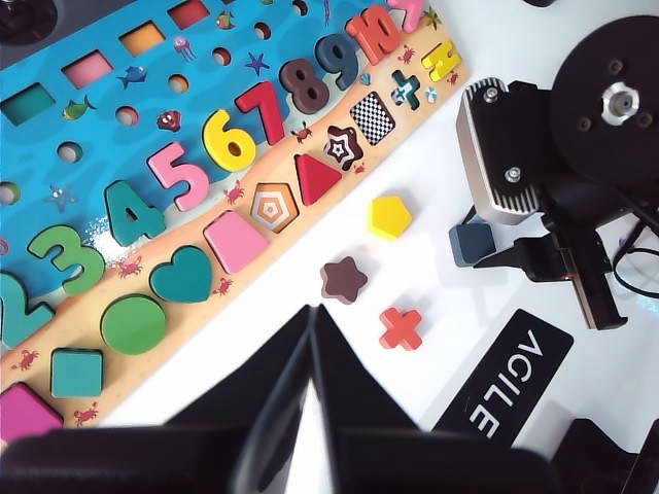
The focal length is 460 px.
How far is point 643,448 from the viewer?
0.416 m

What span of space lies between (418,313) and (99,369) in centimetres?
20.7

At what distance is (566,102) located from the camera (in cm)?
19.4

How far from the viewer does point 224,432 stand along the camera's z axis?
2.84 inches

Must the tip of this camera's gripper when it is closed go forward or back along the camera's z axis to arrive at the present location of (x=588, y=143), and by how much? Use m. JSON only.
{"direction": "forward", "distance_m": 0.052}

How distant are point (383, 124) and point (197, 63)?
0.147 m

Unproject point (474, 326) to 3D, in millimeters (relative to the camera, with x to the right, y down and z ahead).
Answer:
(106, 60, 361)

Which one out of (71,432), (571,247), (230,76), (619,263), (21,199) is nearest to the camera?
(71,432)

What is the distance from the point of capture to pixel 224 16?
0.314 meters

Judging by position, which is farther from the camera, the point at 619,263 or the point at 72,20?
the point at 619,263

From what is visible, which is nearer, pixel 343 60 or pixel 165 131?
pixel 165 131

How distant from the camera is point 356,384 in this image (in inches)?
3.67

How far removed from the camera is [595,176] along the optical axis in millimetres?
190

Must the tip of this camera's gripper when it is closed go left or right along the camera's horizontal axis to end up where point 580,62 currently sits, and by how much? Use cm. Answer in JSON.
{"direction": "right", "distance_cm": 10.3}

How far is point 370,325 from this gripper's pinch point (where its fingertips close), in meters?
0.207

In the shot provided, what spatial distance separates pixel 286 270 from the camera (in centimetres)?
32.6

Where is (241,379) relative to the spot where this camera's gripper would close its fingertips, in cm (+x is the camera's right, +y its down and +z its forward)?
(-1.4, 0.6, -4.1)

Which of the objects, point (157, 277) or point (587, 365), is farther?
point (587, 365)

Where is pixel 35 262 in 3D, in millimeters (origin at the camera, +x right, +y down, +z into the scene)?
(-165, 7, 256)

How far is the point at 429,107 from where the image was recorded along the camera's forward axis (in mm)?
399

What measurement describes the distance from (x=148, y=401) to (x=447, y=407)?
0.744 feet

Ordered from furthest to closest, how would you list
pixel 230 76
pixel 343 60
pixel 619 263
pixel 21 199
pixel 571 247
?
pixel 619 263 → pixel 343 60 → pixel 230 76 → pixel 571 247 → pixel 21 199

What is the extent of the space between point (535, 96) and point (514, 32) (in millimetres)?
284

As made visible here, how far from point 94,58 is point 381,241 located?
0.223m

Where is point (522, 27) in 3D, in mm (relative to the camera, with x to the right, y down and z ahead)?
(186, -223, 469)

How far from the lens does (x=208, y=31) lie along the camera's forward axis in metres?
0.308

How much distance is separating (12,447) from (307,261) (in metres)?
0.273
